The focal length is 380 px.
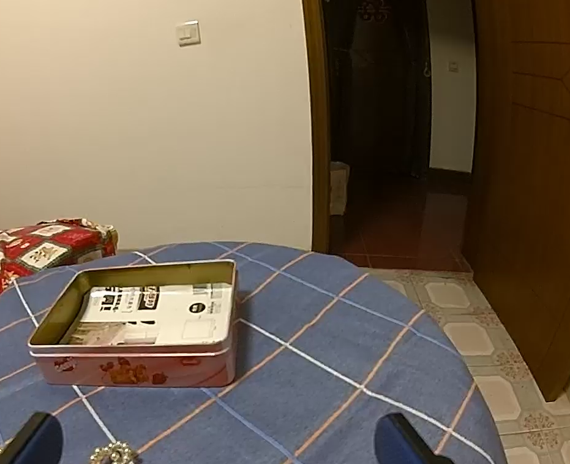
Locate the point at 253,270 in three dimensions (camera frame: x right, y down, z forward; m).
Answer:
(-0.041, 0.049, 0.475)

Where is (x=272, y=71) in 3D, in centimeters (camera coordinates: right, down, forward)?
(-2.3, -62.2, 135.8)

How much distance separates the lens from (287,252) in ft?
1.680

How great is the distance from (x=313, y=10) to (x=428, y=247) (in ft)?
4.355

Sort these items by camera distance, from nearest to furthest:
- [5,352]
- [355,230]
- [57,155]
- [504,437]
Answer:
[5,352] → [504,437] → [57,155] → [355,230]

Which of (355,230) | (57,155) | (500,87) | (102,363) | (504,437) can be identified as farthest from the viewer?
(355,230)

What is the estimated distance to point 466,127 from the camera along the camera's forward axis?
2943mm

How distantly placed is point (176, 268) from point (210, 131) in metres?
1.138

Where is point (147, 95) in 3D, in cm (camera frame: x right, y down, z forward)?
(-52.2, -57.7, 138.5)

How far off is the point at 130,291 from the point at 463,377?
0.381 m

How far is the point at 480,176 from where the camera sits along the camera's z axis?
1645 mm

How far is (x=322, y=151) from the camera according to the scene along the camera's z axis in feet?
4.880

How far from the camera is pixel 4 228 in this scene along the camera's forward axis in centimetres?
159.7

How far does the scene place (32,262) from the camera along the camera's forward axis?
54.0cm

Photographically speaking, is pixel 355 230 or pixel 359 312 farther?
pixel 355 230

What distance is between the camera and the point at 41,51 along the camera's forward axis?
1268 mm

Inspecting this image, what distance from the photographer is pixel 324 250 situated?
1.674 meters

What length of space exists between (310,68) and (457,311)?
43.36 inches

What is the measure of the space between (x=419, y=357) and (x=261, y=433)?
0.164 m

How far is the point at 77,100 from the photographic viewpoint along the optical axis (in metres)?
1.376

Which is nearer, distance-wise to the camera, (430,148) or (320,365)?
(320,365)

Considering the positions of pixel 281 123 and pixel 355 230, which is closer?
pixel 281 123

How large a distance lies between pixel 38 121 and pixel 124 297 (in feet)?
4.800
